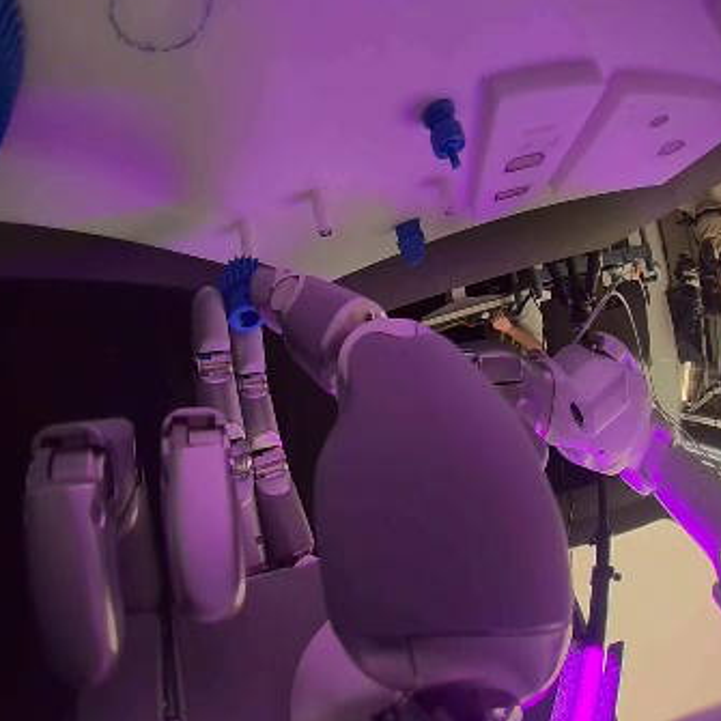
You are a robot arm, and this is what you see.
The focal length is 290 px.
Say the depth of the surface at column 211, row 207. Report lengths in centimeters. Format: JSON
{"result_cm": 11.9}
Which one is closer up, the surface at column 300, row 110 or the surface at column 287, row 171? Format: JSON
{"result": "surface at column 300, row 110"}
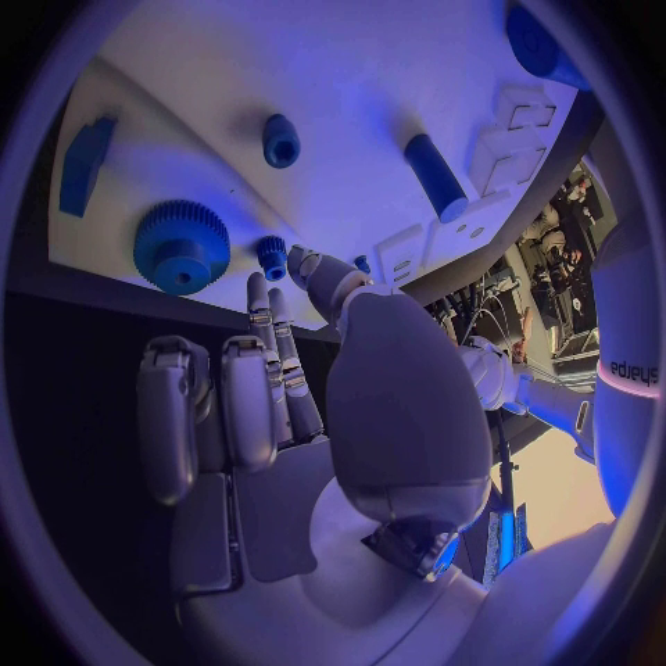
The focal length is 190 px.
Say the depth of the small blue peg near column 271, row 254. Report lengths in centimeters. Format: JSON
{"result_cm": 12.4}
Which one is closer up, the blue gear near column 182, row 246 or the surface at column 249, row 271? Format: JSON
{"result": "blue gear near column 182, row 246"}
